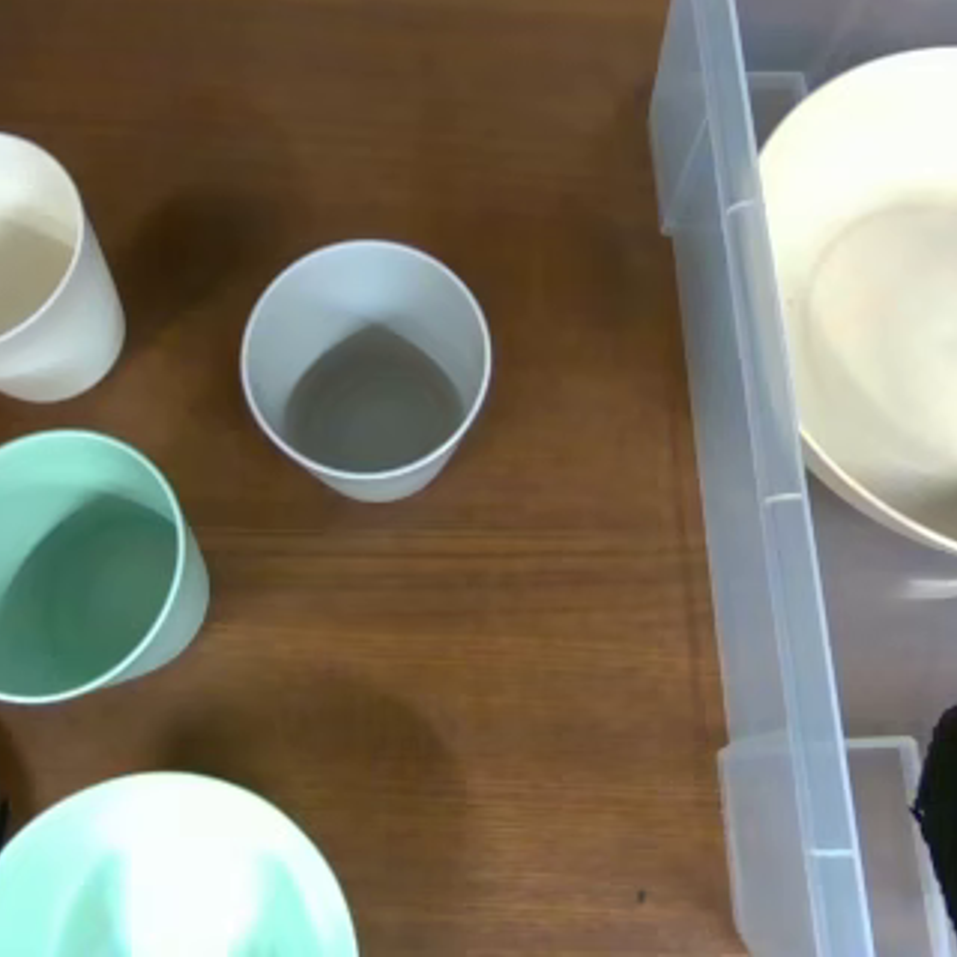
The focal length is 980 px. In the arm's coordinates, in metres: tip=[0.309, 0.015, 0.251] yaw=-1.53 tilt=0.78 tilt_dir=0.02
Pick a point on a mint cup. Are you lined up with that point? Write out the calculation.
Mint cup: pixel (58, 557)
Going straight down, the gripper lands at: (444, 754)
Gap right in the image: about -0.139 m
Gap up in the image: about 0.064 m
Image right, in the arm's axes = (cos(yaw), sin(yaw)) = (cos(-1.53), sin(-1.53)) = (0.041, -0.999)
Image up, in the arm's axes = (-sin(yaw), cos(yaw)) = (0.999, 0.041)
Move = gap right * image right + gap up * image up = -0.139 * (0.041, -0.999) + 0.064 * (0.999, 0.041) = (0.058, 0.141) m
New position = tip + move = (0.309, 0.015) + (0.058, 0.141) = (0.367, 0.156) m
Distance to move = sqrt(0.058^2 + 0.141^2) = 0.152 m
Lined up (within 0.02 m)? 0.152 >= 0.02, so no
